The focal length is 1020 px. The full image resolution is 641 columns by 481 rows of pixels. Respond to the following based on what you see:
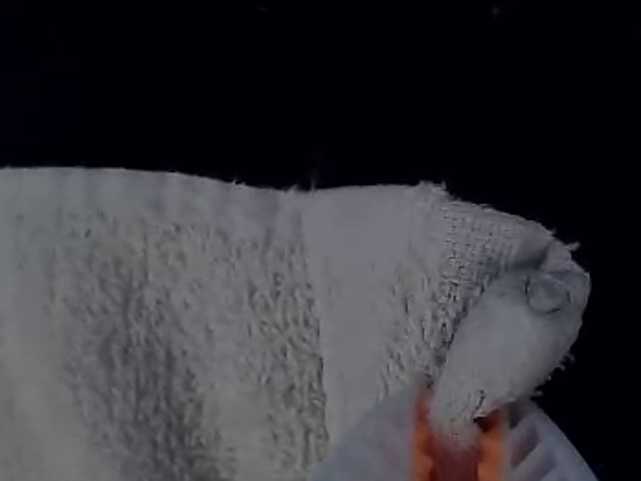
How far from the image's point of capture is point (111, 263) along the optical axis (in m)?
0.169

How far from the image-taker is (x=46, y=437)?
177mm

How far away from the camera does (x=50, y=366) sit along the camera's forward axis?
17.6 cm

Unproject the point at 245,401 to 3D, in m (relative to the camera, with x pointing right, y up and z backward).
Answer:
(-0.012, -0.025, -0.155)

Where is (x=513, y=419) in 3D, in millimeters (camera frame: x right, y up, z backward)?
(23, -22, -122)

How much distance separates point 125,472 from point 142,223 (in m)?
0.043

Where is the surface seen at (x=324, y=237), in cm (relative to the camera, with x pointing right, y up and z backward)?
(0.1, 0.0, -14.9)

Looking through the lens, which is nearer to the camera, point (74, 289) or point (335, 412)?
point (335, 412)

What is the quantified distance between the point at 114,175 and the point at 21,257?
1.09 inches

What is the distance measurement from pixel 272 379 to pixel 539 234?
0.153 ft

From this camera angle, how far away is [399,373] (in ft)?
0.438

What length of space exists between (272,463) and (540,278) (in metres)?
0.053

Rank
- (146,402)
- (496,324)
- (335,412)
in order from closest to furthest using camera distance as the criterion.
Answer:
(496,324)
(335,412)
(146,402)

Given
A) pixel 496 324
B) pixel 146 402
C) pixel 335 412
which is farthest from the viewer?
pixel 146 402

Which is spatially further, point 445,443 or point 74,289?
point 74,289

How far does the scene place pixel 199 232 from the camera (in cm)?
15.9

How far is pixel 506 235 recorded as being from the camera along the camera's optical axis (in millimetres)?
130

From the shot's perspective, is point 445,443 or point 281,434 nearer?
point 445,443

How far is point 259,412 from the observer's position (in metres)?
0.153

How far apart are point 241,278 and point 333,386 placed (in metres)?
0.024

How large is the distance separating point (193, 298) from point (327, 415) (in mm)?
31

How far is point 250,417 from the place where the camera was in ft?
0.506

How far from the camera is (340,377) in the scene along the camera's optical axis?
14.2cm
